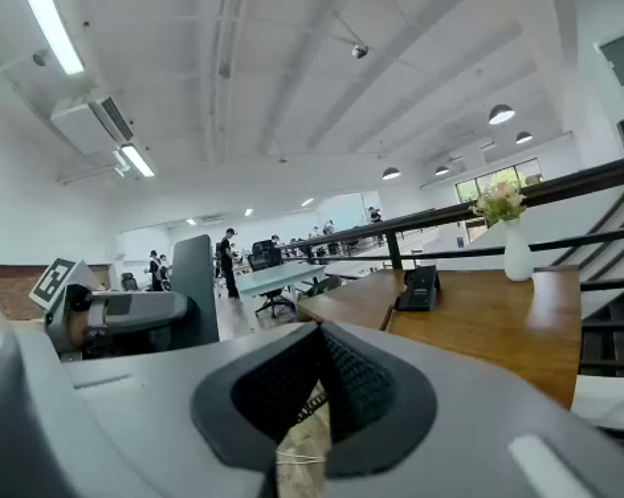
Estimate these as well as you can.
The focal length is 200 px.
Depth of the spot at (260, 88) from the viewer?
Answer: 288.1cm
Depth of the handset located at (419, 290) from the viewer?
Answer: 64.7cm
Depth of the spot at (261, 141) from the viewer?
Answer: 457.1cm
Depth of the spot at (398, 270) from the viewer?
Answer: 115.5cm
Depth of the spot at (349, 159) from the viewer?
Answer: 578.6cm
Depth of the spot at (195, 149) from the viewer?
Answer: 401.2cm
